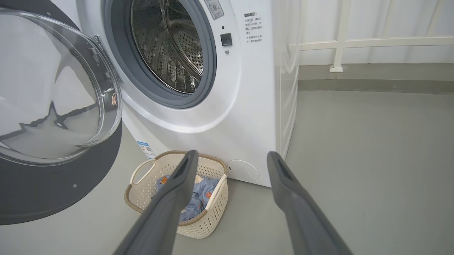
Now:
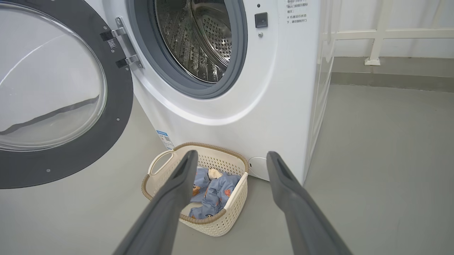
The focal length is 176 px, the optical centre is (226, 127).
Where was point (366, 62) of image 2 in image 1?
[330, 69]
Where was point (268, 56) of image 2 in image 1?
[235, 70]
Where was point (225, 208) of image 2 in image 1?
[206, 208]
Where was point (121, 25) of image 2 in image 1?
[99, 42]
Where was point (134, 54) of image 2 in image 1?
[113, 68]
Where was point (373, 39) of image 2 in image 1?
[335, 49]
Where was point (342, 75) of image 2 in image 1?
[309, 82]
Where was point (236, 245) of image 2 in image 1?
[219, 245]
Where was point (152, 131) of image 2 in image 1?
[133, 142]
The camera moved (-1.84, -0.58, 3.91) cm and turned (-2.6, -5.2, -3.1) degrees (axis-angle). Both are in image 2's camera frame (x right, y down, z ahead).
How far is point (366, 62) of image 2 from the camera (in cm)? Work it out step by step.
Same point in image 1: (330, 69)
Lens distortion: small
Without the rotation = (330, 69) rotated by (2.6, 5.2, 3.1) degrees = (358, 63)
Parallax in x = 358 - 366 = -8 px, too small to triangulate
Depth: about 89.7 cm
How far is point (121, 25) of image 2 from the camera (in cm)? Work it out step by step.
Same point in image 1: (99, 42)
Lens distortion: small
Without the rotation = (99, 42) rotated by (2.6, 5.2, 3.1) degrees = (124, 31)
Parallax in y = 31 - 25 = 6 px, too small to triangulate
Depth: about 45.0 cm
